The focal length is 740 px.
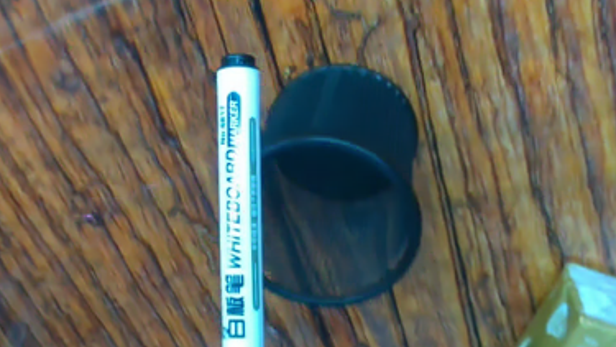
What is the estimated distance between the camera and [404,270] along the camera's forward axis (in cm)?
33.5

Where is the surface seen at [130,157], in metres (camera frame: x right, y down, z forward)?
(-0.106, -0.010, 0.437)

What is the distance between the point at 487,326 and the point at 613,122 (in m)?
0.146

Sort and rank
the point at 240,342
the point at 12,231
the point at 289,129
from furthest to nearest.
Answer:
1. the point at 12,231
2. the point at 289,129
3. the point at 240,342

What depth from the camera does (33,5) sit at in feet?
1.308

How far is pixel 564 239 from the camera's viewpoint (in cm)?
42.4

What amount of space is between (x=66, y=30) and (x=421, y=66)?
192 mm

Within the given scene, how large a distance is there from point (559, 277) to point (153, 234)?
24.2cm

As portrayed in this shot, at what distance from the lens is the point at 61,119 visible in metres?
0.430

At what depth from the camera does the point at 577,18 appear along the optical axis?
36.7 centimetres

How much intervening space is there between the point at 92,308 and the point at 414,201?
277 mm

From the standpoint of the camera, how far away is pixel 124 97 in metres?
0.418

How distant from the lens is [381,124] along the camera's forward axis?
34.4cm

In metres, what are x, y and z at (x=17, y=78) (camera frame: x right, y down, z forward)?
(-0.168, -0.055, 0.421)

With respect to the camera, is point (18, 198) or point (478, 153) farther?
point (18, 198)

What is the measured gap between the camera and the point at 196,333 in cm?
50.0

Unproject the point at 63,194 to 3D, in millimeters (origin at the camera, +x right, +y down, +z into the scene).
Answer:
(-154, 13, 457)

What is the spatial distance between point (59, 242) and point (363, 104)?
23.8 centimetres

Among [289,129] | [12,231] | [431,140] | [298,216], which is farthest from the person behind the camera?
[12,231]

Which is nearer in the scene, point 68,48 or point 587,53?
point 587,53

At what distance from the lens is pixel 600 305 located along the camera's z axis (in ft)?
1.304

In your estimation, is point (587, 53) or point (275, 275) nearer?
point (587, 53)

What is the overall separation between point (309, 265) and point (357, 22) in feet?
0.514
